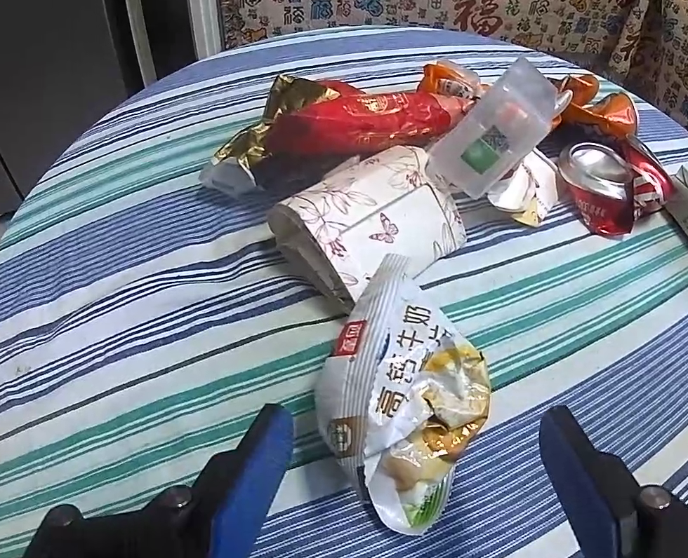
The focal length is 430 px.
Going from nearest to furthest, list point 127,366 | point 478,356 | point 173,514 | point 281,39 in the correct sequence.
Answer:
point 173,514 → point 478,356 → point 127,366 → point 281,39

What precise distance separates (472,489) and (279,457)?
9.4cm

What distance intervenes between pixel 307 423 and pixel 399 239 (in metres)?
0.094

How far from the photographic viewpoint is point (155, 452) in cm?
16.4

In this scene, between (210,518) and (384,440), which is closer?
(210,518)

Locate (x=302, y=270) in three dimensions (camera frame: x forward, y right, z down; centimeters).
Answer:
(21.4, -2.1, -0.4)

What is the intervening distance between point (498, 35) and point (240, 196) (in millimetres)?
876

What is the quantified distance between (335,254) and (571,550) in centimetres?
16.3

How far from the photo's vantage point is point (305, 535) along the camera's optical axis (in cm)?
14.5

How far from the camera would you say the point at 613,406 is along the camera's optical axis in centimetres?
17.1

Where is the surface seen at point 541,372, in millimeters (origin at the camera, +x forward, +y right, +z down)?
(184, 92, 44)

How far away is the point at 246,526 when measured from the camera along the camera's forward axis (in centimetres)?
7.9

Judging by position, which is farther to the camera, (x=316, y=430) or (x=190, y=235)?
(x=190, y=235)

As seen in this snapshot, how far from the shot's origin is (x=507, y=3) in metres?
0.768

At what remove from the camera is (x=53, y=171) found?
28.7cm

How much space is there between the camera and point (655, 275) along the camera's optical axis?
0.720ft

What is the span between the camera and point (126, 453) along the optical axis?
163 millimetres

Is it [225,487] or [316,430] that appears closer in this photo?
[225,487]

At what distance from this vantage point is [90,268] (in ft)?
0.738

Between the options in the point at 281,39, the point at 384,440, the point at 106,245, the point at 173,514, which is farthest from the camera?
the point at 281,39

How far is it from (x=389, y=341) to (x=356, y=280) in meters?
0.053

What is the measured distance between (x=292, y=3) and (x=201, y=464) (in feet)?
2.831

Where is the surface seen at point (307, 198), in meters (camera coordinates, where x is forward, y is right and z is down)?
(0.192, -0.017, -0.036)
